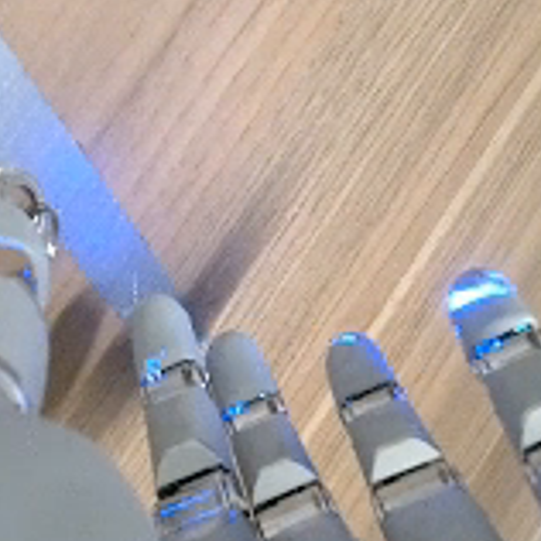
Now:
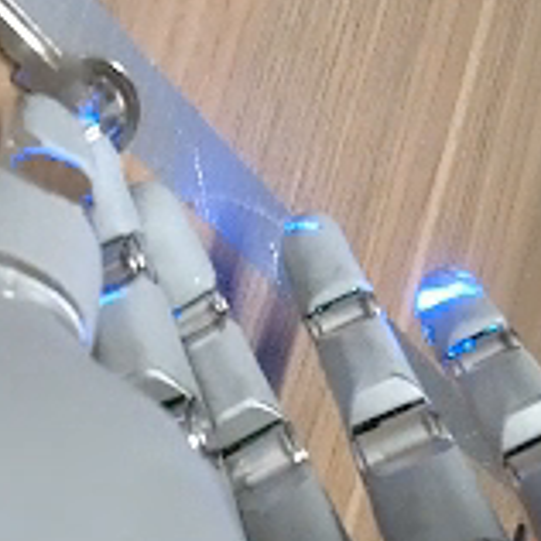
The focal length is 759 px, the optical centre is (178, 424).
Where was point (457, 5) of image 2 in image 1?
[424, 198]
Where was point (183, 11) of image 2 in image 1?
[154, 164]
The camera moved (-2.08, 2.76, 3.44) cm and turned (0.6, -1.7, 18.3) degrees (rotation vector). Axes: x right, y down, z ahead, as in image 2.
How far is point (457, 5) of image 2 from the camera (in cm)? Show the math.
Same point in image 1: (424, 198)
Lens distortion: small, but non-square pixels can throw off triangulation
Depth ≈ 26.4 cm
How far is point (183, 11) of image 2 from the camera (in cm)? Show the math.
Same point in image 1: (154, 164)
Lens distortion: small, but non-square pixels can throw off triangulation
Depth ≈ 17.1 cm
